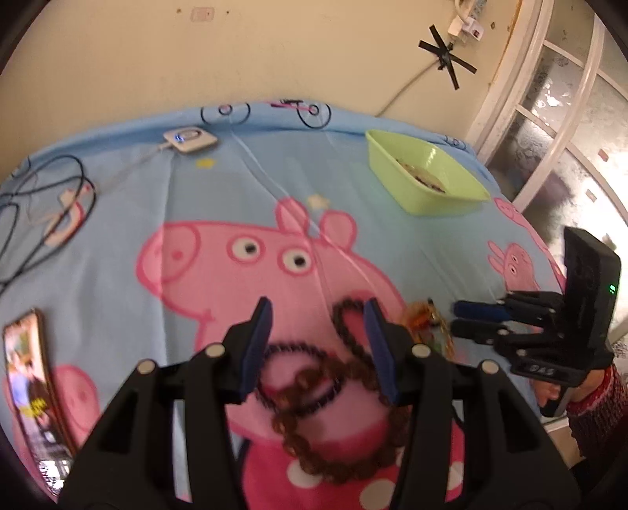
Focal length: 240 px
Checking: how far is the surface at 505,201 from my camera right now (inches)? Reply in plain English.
The camera is 17.6 inches from the surface at 505,201.
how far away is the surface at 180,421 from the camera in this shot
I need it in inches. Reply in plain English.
The surface at 180,421 sits about 4.1 inches away.
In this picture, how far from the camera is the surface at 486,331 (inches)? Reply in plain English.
About 6.0 inches from the camera.
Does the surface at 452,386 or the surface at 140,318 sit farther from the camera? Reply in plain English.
That's the surface at 140,318.
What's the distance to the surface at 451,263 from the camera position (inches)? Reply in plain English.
10.0 inches, roughly.
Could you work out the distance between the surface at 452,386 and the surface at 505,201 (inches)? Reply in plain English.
Looks like 23.1 inches.
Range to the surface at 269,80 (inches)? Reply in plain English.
Its depth is about 13.1 inches.
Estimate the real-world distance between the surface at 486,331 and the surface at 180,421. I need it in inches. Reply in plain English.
The distance is about 9.0 inches.
